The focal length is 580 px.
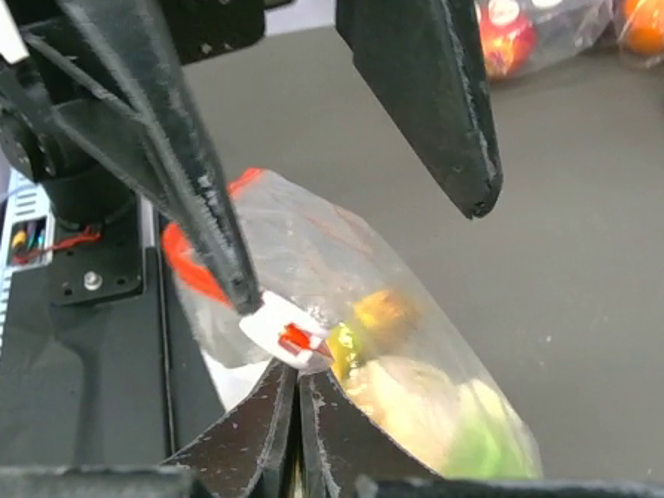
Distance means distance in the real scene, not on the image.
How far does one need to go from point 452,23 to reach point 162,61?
56 mm

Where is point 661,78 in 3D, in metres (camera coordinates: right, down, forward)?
(0.320, -0.165, 0.581)

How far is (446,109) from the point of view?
124 mm

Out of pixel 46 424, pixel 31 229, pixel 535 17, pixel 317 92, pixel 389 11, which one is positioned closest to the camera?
pixel 389 11

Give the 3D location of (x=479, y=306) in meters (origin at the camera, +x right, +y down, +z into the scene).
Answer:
(0.106, 0.042, 0.422)

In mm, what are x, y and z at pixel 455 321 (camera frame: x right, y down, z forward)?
(87, 52, 414)

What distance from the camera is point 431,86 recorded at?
0.414 feet

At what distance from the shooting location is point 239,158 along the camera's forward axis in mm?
538

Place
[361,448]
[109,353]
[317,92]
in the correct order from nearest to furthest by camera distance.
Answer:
1. [361,448]
2. [109,353]
3. [317,92]

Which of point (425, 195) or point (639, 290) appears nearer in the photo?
point (639, 290)

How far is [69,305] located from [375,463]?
1.333 ft

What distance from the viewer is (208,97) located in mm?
603

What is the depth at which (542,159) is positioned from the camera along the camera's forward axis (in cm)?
51.8

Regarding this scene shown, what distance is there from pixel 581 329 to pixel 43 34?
1.239ft

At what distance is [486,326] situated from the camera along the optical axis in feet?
1.346

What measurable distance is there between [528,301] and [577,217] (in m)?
0.097

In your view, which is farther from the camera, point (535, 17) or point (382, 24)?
point (535, 17)

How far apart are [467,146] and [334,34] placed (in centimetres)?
58.6

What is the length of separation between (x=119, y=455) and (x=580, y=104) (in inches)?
19.66

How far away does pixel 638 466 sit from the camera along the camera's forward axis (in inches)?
13.49

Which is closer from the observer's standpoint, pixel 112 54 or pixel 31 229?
pixel 112 54

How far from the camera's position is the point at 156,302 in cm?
43.2

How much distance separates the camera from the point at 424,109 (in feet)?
0.435
